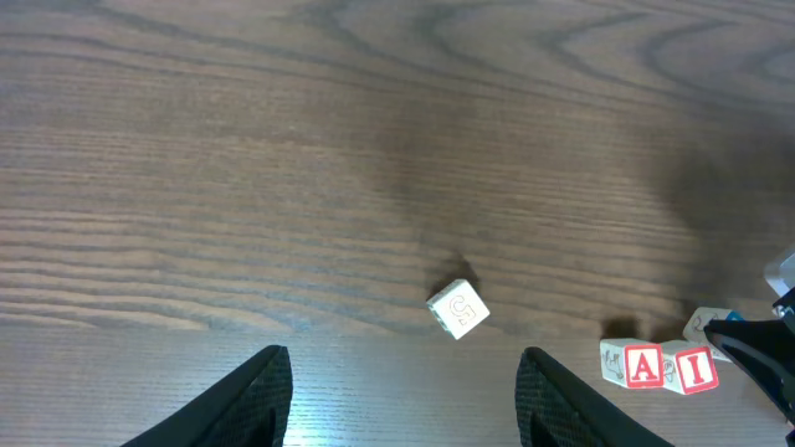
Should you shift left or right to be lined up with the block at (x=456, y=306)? Right.
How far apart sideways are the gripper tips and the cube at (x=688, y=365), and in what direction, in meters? Right by 0.212 meters.
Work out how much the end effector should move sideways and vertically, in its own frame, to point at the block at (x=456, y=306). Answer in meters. Right by 0.039 meters, down by 0.102 meters.
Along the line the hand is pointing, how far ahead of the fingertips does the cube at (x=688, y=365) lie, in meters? 0.148 meters.
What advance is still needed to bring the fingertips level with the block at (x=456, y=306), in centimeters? 15.6 centimeters.
